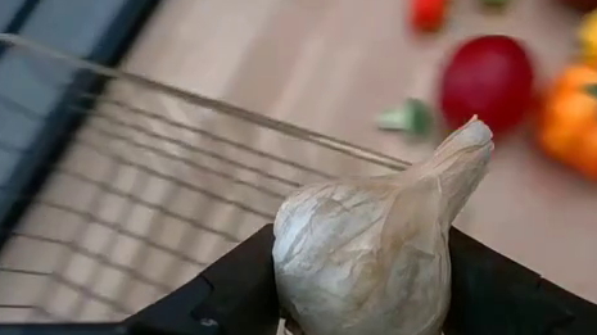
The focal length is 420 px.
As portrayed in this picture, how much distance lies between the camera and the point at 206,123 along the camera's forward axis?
1.138 ft

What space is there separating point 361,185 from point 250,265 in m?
0.031

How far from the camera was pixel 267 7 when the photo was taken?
1.210 ft

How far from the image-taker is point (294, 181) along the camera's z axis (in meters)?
0.318

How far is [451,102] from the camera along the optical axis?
0.886 feet

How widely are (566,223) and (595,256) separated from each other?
2.6 centimetres

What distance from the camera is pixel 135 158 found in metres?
0.349

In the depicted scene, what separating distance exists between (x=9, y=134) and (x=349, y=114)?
0.291 metres

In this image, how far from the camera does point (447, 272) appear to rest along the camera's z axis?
8.8 centimetres

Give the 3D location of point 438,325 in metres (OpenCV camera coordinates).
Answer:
(0.030, 0.034, 0.087)

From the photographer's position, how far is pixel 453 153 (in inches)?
3.86

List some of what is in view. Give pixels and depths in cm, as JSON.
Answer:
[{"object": "garlic bulb", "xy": [374, 254], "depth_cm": 8.3}]

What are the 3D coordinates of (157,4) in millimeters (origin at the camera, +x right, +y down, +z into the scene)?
(-129, -150, 389)

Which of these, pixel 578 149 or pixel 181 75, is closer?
pixel 578 149

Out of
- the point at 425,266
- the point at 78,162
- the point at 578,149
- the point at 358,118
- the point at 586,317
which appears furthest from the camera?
the point at 78,162

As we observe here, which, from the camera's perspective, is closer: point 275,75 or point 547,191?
point 547,191

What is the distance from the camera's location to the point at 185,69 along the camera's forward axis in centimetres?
36.5

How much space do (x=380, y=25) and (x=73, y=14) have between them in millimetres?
280
